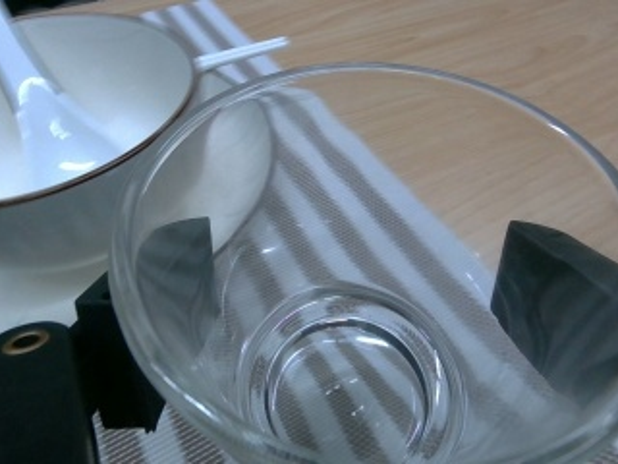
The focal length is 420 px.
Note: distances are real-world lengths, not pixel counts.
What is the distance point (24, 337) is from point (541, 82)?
30.8 centimetres

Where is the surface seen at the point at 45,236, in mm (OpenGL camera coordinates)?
(-80, -1, -129)

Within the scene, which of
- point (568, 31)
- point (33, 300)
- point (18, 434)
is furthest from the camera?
point (568, 31)

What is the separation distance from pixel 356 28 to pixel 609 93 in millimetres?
181

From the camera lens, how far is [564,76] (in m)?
0.274

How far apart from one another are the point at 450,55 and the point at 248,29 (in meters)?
0.155

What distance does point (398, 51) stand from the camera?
301 mm

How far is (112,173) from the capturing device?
0.107 m

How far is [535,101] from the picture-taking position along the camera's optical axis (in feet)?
0.849

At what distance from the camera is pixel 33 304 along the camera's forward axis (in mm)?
170

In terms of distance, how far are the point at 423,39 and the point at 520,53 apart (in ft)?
0.226

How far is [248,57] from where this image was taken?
0.948ft

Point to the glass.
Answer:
(391, 290)

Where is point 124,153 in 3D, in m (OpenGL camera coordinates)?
(-0.048, 0.021, -0.110)

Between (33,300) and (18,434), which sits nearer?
(18,434)

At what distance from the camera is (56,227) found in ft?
0.418

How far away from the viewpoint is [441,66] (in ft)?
0.942
